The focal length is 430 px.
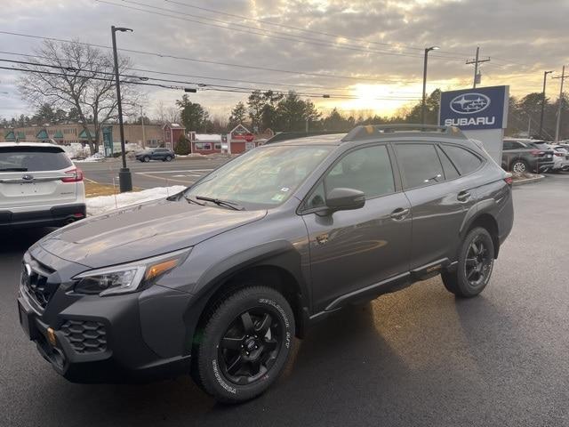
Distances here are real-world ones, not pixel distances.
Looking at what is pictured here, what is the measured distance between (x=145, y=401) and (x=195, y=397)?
12.8 inches

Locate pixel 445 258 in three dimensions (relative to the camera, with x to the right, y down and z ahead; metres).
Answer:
(1.55, 0.43, 4.12)

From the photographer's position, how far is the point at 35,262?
2766mm

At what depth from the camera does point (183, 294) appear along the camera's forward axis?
238cm

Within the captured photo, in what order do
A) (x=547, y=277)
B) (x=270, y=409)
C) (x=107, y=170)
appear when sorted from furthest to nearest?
1. (x=107, y=170)
2. (x=547, y=277)
3. (x=270, y=409)

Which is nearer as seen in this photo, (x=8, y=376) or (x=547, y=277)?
(x=8, y=376)

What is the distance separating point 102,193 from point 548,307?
14.1 meters

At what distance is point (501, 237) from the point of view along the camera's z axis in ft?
15.9

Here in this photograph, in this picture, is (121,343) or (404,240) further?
(404,240)

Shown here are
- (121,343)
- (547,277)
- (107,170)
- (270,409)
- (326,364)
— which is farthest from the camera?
(107,170)

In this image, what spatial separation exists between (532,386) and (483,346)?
599mm

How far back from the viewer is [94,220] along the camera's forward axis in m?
3.35

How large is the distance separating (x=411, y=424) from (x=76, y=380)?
1950 mm

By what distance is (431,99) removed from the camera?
2926 inches

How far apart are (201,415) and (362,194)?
177 centimetres

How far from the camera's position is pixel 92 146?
224 ft

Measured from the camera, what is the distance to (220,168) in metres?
4.31

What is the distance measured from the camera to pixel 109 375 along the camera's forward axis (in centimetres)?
235

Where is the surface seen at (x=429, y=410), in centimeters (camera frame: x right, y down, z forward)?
(92, 124, 271)

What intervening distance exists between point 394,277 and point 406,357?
0.64 m

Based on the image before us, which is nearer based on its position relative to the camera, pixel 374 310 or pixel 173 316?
pixel 173 316

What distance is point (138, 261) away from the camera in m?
2.40

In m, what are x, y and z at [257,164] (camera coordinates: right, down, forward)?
(-0.25, -0.45, 3.91)
